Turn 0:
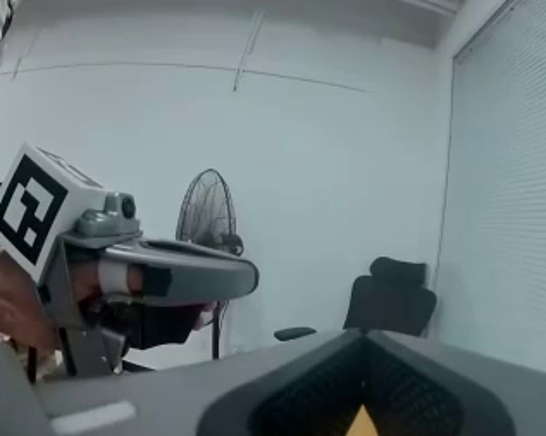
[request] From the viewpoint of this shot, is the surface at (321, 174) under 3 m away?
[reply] yes
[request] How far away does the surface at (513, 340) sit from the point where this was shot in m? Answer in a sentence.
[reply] In this image, the depth of the surface at (513, 340) is roughly 0.57 m.
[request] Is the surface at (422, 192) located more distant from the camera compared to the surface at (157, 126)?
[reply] no
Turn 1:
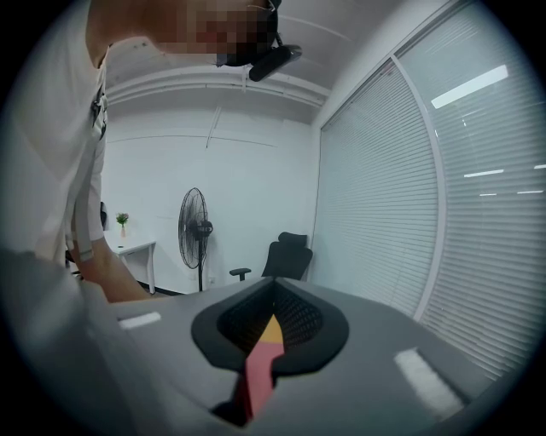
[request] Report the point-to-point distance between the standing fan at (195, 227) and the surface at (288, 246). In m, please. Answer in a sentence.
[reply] The 3D distance between the standing fan at (195, 227) and the surface at (288, 246) comes to 0.99 m.
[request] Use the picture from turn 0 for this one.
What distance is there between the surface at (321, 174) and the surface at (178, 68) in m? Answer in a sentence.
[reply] The surface at (321, 174) and the surface at (178, 68) sit about 1.30 m from each other.
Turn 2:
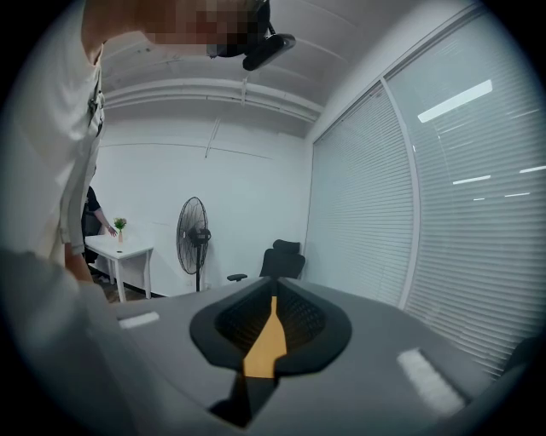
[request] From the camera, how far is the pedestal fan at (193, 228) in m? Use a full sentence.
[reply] The distance from the camera to the pedestal fan at (193, 228) comes out to 1.19 m.
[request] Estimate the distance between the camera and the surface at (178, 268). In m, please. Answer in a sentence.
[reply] The camera sees the surface at (178, 268) at a depth of 1.36 m.
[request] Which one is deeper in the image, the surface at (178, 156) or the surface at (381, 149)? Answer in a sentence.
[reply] Between the surface at (381, 149) and the surface at (178, 156), the object deeper in the scene is the surface at (178, 156).
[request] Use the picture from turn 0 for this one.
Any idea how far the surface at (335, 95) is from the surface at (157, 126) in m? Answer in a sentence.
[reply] The estimated distance from the surface at (157, 126) to the surface at (335, 95) is 1.22 m.
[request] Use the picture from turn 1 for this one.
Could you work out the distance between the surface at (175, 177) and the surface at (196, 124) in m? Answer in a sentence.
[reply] The surface at (175, 177) and the surface at (196, 124) are 0.79 m apart.
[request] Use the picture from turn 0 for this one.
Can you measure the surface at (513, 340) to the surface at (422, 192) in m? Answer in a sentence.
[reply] From the surface at (513, 340) to the surface at (422, 192) it is 1.08 m.
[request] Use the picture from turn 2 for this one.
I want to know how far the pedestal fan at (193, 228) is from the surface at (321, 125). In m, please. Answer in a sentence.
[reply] The estimated distance from the surface at (321, 125) to the pedestal fan at (193, 228) is 1.89 m.
